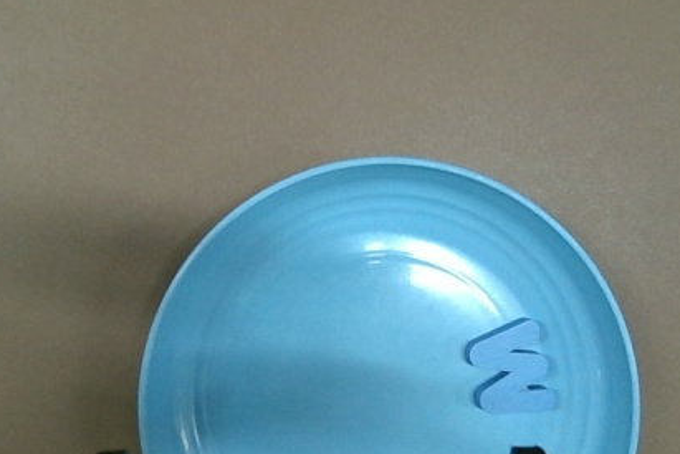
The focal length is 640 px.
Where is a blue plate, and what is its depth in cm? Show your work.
Pixel: (328, 353)
Opposite edges: (139, 387), (637, 387)
Size in pixels = 637 - 139 = 498 px
Real size ≈ 19.6 cm
Distance from the camera = focal length * real size / size in pixels = 640 * 19.6 / 498 = 25.2 cm
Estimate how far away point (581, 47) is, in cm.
27.6
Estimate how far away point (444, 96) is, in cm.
27.6
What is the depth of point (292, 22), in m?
0.276
